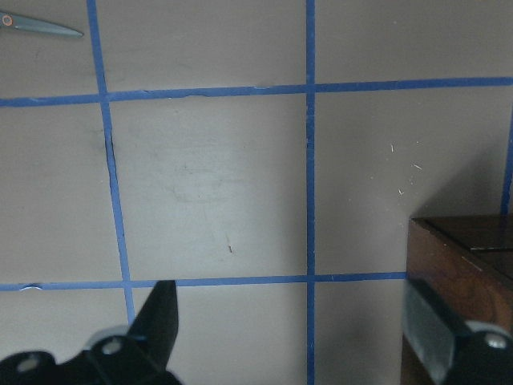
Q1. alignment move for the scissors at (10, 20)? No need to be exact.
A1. left 30 centimetres, up 17 centimetres

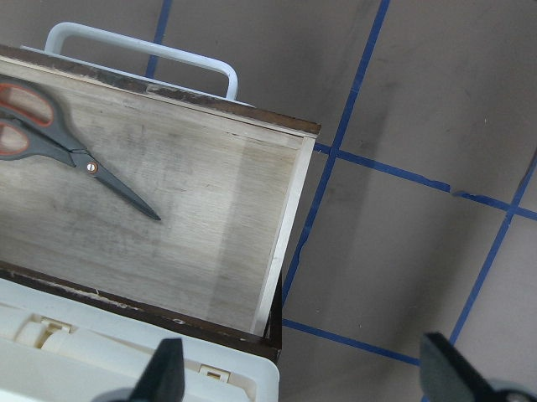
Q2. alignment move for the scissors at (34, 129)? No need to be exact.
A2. left 23 centimetres, up 10 centimetres

